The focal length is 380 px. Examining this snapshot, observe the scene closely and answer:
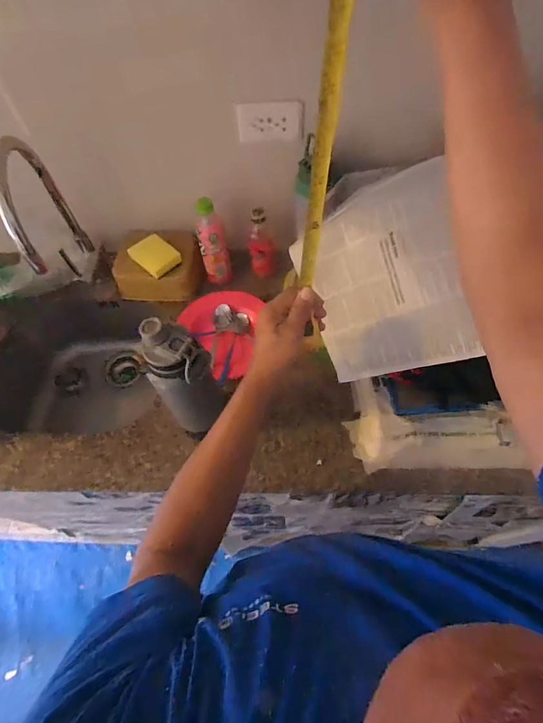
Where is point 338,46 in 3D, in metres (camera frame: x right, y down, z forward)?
(0.049, -0.232, 0.279)

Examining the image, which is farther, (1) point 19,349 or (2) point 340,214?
(1) point 19,349

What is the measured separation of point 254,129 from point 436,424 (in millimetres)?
646

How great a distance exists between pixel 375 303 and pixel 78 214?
721 millimetres

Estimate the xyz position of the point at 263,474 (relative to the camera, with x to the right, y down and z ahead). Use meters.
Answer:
(-0.015, 0.206, 0.689)

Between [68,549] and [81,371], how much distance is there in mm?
863

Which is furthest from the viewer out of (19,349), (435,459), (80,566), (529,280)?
(80,566)

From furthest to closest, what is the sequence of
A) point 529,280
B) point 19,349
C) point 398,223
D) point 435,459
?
point 19,349 → point 435,459 → point 398,223 → point 529,280

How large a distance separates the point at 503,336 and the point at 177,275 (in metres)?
0.73

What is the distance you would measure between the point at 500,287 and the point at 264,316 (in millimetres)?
273

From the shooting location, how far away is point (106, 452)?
2.415ft

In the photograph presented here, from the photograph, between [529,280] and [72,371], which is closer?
[529,280]

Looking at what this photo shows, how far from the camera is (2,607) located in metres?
1.44

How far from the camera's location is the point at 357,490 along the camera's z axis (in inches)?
28.14

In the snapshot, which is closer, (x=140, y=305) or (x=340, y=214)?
(x=340, y=214)

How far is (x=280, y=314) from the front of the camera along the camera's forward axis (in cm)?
48.8

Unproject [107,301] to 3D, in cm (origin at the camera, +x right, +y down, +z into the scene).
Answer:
(-43.1, -15.7, 99.6)

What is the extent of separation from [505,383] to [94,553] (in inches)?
67.54

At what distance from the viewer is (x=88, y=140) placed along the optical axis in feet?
2.64

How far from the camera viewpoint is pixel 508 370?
0.993ft

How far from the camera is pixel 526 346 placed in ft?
0.94

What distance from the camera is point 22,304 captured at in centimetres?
90.3

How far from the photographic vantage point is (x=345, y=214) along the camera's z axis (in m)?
0.64
